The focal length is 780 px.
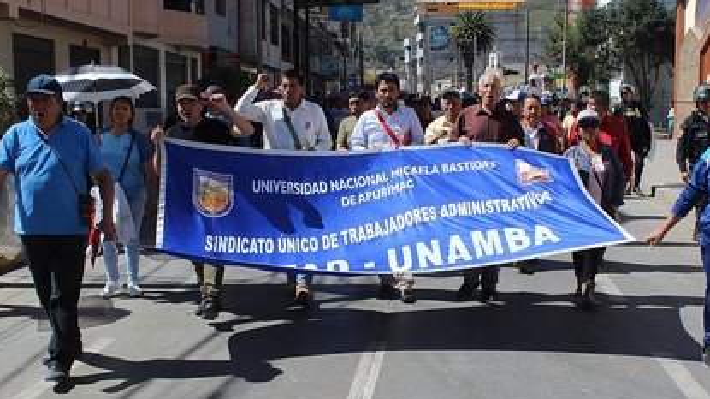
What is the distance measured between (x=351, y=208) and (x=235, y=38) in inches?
1265

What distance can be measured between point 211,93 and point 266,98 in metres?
1.27

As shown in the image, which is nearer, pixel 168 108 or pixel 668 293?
pixel 668 293

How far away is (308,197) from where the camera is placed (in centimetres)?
616

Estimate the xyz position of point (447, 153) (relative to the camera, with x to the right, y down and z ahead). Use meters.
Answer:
(0.74, -0.37, 6.24)

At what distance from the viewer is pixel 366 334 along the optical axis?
6.03 metres

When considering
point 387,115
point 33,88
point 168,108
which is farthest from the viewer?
point 168,108

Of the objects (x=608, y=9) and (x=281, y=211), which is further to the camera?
(x=608, y=9)

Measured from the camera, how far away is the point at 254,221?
6015 mm

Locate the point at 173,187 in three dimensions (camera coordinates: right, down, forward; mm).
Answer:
(-1368, -93, 6004)

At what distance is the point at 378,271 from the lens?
18.8 ft

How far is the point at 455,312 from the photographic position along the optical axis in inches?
260

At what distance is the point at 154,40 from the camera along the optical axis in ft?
88.1

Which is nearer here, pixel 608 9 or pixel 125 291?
pixel 125 291

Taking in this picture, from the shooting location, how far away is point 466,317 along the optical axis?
6.43 m

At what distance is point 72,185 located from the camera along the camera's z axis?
511 cm

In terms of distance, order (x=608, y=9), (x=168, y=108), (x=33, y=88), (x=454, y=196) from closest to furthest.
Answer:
(x=33, y=88) < (x=454, y=196) < (x=168, y=108) < (x=608, y=9)

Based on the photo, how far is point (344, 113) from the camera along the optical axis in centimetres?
1582

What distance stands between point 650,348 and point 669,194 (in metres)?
9.74

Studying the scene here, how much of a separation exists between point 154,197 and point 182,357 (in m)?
3.00

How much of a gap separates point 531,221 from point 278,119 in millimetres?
2522

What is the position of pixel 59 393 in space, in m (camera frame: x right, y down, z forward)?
(-1.82, 1.19, 4.98)

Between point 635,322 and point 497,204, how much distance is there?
1571mm
